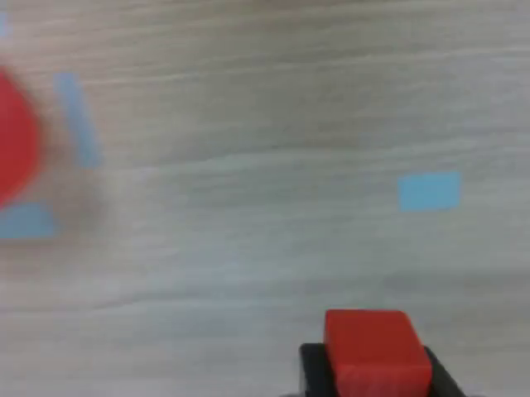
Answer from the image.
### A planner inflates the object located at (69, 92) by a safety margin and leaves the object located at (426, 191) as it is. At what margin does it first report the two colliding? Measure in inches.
6 inches

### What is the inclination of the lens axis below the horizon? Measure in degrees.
63°

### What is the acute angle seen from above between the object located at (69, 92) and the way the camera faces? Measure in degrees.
9°

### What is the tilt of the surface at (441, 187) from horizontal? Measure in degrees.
0°

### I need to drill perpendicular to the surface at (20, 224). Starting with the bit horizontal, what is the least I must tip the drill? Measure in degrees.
89°

